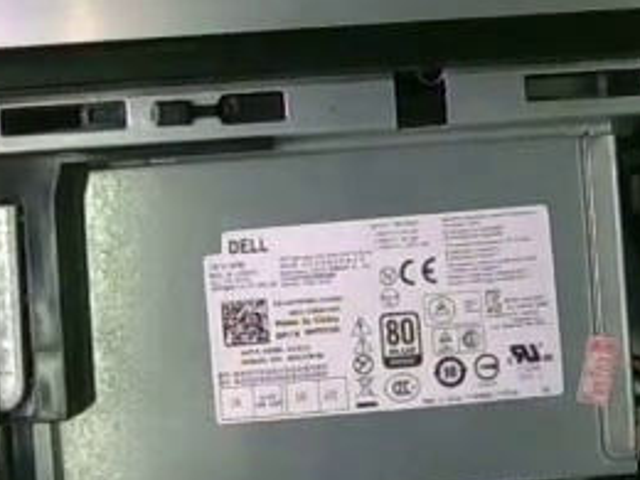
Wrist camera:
(1) Does the white label at pixel (419, 311) have a width larger than 2 centimetres?
Solution: Yep
(2) If I'm looking through this camera, how far away is the white label at pixel (419, 311)? Tell me briefly.
Solution: Around 21.6 centimetres.
(3) Guess the length of the white label at pixel (419, 311). Tell me briefly.
Solution: 7.6 centimetres end to end.
